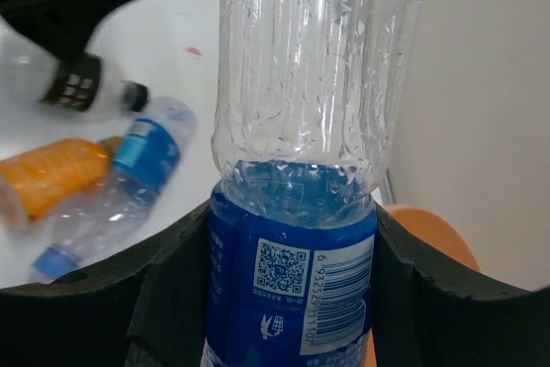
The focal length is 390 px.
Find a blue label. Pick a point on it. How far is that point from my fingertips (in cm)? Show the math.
Where the fingertips would meet: at (291, 208), depth ≈ 14.9 cm
Blue label: at (149, 155), depth ≈ 38.2 cm
Forward = object depth - fingertip depth = 38.2 - 14.9 = 23.3 cm
Right of the fingertips ≈ -14.9 cm
Down from the fingertips ≈ -2.2 cm
Total distance = √(forward² + right² + down²) = √(23.3² + (-14.9)² + (-2.2)²) = 27.7 cm
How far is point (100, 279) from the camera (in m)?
0.073
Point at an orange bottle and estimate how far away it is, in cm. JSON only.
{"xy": [26, 183], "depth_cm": 31.1}
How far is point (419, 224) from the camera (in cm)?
36.9
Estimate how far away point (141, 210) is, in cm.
38.3
